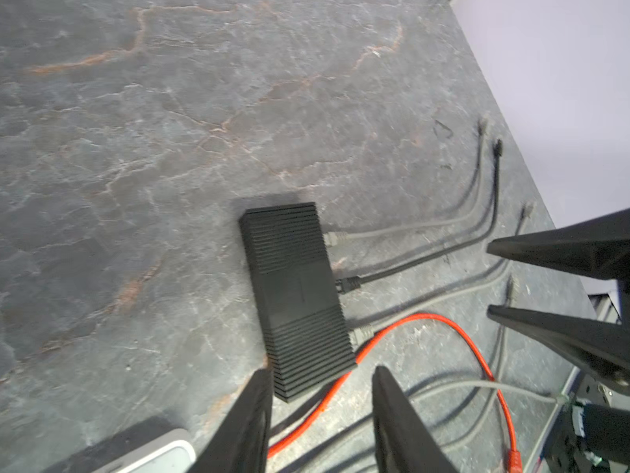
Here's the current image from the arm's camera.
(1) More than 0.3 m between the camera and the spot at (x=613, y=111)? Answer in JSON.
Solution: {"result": true}
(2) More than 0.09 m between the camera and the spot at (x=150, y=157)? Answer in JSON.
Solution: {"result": true}
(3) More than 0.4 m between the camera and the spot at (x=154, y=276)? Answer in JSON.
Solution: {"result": false}
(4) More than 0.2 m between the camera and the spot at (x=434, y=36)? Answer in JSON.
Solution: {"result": true}
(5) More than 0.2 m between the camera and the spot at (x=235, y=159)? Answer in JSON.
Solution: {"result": true}
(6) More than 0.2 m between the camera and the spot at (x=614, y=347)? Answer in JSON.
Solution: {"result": false}
